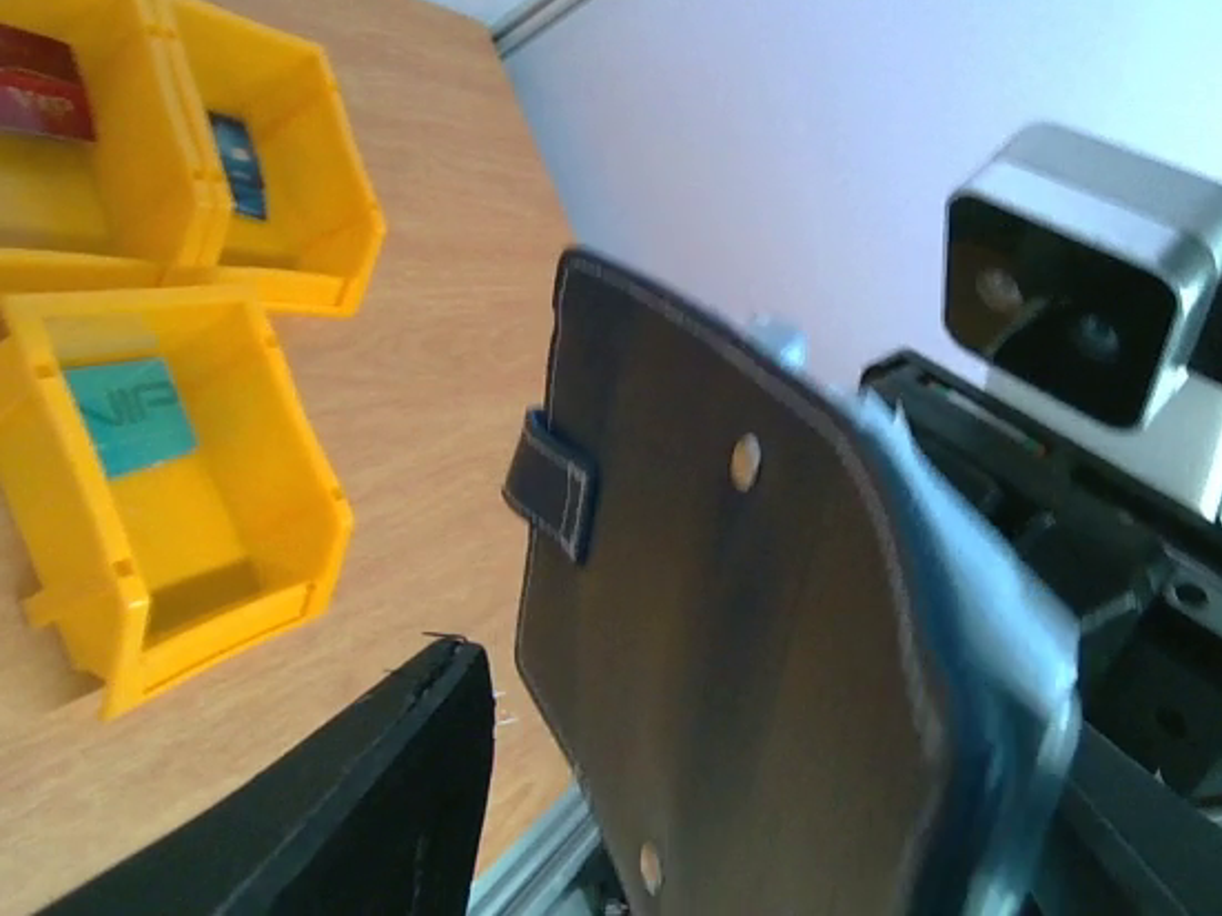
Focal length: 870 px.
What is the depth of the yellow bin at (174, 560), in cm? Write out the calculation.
Real span ≈ 18.2 cm
Edge pixels: (70, 293), (229, 654)
Span in pixels = √((229 - 70)² + (654 - 293)²) = 394 px
Depth = focal length × real span / span in pixels = 870 × 18.2 / 394 = 40.2 cm
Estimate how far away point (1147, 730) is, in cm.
17.3
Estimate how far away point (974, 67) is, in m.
0.801
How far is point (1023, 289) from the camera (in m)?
0.149
